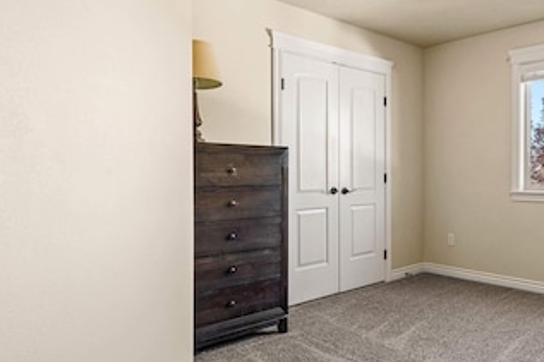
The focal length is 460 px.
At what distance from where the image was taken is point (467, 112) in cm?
427

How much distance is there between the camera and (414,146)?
4.68 metres

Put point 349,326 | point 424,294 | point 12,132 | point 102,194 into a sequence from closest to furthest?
point 12,132
point 102,194
point 349,326
point 424,294

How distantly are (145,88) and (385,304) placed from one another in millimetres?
2641

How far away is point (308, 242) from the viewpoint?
3.90 meters

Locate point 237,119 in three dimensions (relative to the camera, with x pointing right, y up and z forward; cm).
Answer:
(-21, 46, 356)

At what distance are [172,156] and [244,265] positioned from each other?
121 centimetres

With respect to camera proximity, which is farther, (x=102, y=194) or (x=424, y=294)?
(x=424, y=294)

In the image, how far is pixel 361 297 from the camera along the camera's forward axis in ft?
12.7

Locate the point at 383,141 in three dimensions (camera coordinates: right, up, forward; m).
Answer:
(1.12, 0.39, 4.40)

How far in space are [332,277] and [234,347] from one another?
133cm

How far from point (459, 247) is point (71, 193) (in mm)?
3900

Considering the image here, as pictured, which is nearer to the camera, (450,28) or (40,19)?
(40,19)

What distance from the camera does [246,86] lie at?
142 inches

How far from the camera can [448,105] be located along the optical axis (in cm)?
447

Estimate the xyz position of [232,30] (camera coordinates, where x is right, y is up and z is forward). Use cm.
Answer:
(-25, 110, 352)

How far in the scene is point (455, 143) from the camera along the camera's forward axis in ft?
14.4

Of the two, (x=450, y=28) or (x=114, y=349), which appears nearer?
(x=114, y=349)

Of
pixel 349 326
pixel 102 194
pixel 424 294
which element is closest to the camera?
pixel 102 194

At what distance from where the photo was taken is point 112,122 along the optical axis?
158cm

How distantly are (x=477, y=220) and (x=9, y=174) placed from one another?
3.97 metres

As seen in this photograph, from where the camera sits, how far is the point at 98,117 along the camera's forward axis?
151 centimetres

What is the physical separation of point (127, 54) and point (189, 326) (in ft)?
3.97
